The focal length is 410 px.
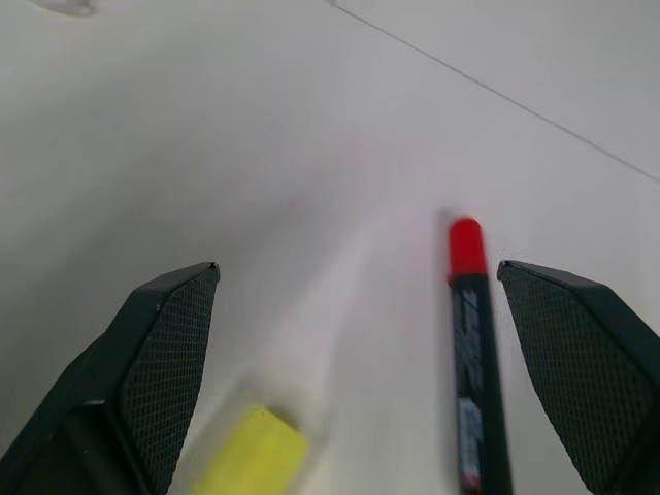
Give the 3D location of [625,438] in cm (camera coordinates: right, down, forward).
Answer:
(4.5, 2.9, 6.0)

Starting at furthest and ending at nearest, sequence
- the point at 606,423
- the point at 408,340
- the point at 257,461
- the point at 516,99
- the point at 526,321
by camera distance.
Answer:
1. the point at 516,99
2. the point at 408,340
3. the point at 257,461
4. the point at 526,321
5. the point at 606,423

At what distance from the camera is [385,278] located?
18.9cm

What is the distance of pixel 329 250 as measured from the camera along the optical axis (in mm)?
192

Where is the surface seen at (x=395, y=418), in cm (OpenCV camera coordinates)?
(2.8, 6.7, 15.9)

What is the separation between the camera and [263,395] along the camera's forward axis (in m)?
0.15

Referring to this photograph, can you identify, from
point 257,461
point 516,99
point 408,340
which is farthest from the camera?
point 516,99

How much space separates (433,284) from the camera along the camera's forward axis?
0.630 feet

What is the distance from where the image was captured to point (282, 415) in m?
0.15

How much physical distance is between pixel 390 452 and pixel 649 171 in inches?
9.51

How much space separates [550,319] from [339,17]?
280mm

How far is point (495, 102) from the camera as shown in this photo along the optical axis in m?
0.27

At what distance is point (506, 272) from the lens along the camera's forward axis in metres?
0.10

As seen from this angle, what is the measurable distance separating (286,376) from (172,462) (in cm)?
9.0

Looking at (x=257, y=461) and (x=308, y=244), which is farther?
(x=308, y=244)

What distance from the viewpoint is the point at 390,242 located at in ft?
0.66

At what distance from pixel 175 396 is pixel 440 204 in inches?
6.90

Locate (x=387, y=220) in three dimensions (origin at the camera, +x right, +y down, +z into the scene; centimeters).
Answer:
(3.2, -1.4, 20.6)

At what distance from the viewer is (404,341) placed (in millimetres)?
175

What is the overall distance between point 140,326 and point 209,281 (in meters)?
0.03

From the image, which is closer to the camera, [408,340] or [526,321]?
[526,321]

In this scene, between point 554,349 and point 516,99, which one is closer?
point 554,349
